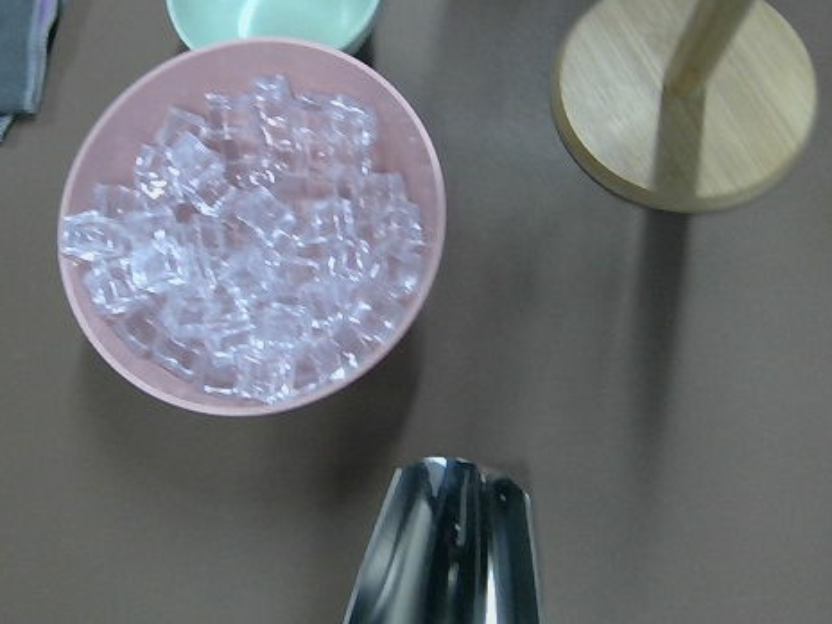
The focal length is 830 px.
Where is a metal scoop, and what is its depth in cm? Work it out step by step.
Position in the image: (443, 612)
Edge pixels: (359, 571), (535, 571)
Span in pixels = 535 - 359 = 176 px
True span ≈ 8.8 cm
Depth = focal length · true span / span in pixels = 830 · 8.8 / 176 = 41.5 cm
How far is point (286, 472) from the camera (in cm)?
47.1
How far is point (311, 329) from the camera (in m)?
0.437
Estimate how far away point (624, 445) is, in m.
0.449
